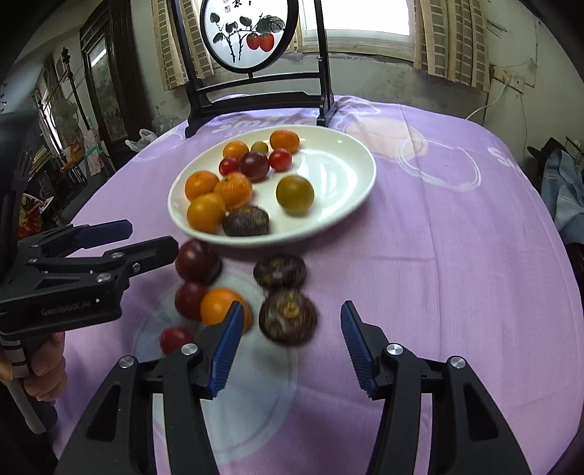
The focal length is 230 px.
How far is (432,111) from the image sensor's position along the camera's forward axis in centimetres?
74.8

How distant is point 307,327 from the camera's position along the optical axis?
14.7cm

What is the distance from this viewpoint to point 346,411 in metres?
0.119

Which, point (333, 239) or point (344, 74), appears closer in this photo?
point (333, 239)

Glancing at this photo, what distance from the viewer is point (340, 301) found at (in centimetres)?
17.4

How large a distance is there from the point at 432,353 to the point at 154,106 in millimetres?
1850

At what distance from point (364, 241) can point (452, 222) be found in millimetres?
112

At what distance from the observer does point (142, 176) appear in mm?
361

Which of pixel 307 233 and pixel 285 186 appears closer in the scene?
pixel 307 233

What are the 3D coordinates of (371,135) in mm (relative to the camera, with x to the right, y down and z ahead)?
(135, -197, 339)

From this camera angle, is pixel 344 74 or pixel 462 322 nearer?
pixel 462 322

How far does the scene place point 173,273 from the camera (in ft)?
0.691

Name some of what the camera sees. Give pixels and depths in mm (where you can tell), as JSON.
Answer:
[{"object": "yellow-green tomato", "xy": [295, 194], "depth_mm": 212}, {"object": "orange fruit", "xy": [221, 306], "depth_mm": 153}, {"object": "framed painted screen", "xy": [252, 29]}]

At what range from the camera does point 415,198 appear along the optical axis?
9.27 inches

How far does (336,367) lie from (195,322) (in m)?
0.121

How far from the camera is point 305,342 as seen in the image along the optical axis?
156 millimetres

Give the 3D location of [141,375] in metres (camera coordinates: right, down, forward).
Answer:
(-0.057, 0.048, 0.060)

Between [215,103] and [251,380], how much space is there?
1.952 ft
